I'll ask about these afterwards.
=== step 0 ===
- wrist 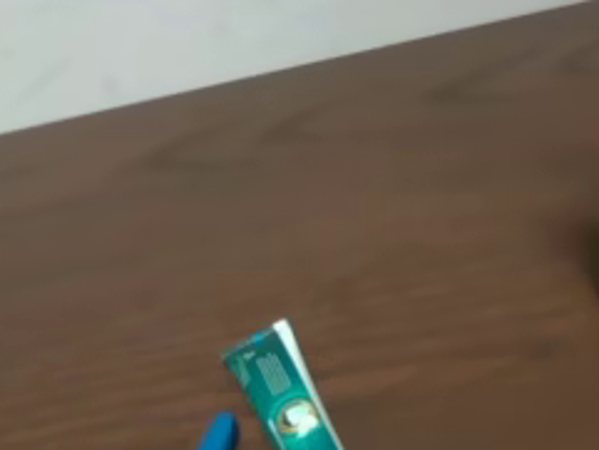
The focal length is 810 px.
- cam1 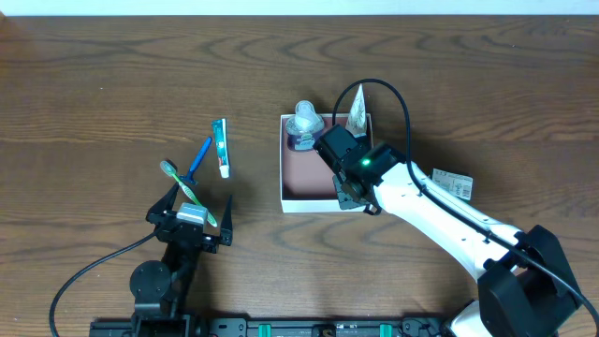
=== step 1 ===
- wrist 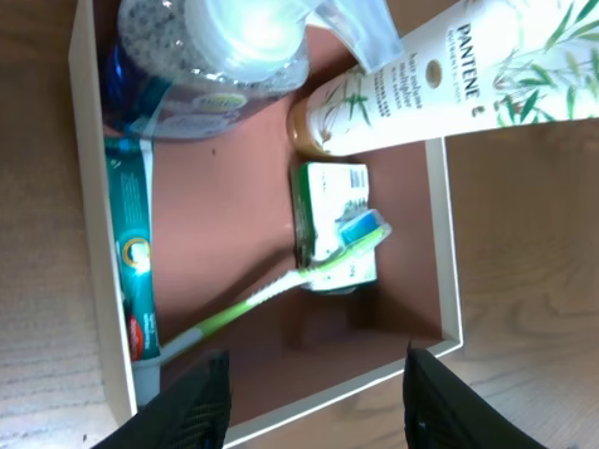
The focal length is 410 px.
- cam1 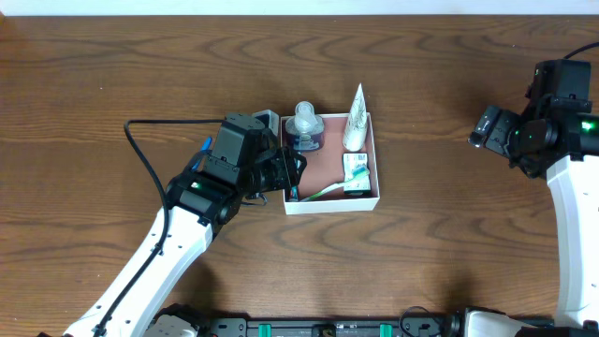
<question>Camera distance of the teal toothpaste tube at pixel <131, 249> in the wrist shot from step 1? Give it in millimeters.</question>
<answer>210 millimeters</answer>
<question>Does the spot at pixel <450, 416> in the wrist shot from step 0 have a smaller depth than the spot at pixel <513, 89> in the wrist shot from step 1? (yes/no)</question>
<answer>no</answer>
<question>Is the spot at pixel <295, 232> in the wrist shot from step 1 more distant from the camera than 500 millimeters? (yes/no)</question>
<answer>no</answer>
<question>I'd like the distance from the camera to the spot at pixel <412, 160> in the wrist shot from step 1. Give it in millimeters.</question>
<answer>263 millimeters</answer>
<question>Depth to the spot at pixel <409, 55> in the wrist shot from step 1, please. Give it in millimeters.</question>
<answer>198 millimeters</answer>
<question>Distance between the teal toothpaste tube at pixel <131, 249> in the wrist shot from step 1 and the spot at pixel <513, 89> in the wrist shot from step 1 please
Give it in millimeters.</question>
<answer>192 millimeters</answer>
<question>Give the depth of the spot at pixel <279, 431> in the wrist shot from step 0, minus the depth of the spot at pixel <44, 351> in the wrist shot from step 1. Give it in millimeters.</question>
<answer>96 millimeters</answer>
